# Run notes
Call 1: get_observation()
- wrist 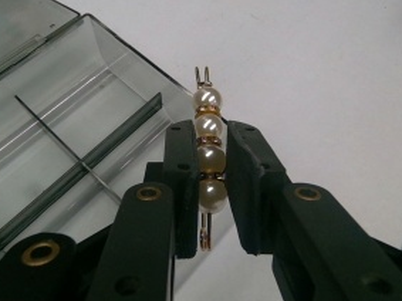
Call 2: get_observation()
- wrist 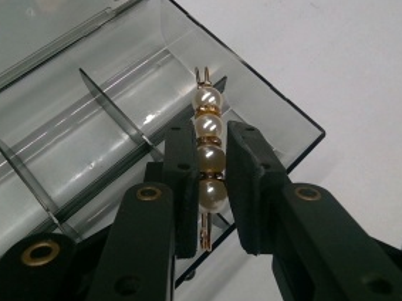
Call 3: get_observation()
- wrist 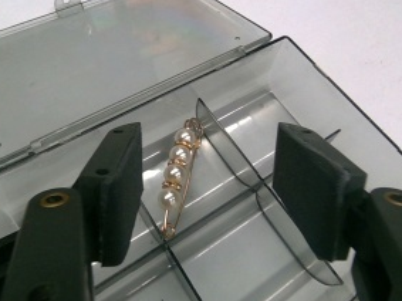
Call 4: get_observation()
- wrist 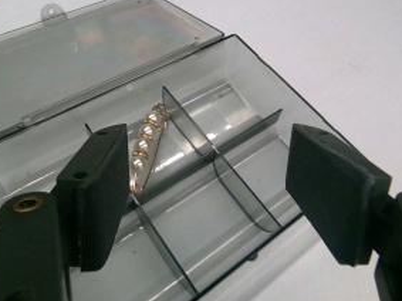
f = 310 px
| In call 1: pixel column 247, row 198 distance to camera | 8.6 cm |
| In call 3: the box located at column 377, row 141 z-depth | 16.3 cm |
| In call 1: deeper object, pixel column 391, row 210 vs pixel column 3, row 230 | pixel column 391, row 210 |
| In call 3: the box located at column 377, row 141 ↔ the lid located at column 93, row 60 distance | 18.2 cm |
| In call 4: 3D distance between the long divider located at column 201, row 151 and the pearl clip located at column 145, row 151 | 3.9 cm |
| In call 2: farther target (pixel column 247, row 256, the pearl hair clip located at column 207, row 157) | pixel column 247, row 256 |
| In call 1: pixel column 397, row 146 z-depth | 20.7 cm |
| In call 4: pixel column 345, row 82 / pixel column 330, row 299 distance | 17.6 cm |
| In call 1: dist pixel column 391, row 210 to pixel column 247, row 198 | 14.7 cm |
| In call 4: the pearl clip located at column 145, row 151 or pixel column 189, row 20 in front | the pearl clip located at column 145, row 151 |
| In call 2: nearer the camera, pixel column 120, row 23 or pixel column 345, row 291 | pixel column 345, row 291 |
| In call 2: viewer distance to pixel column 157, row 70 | 20.2 cm |
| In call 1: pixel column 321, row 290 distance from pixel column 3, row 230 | 15.7 cm |
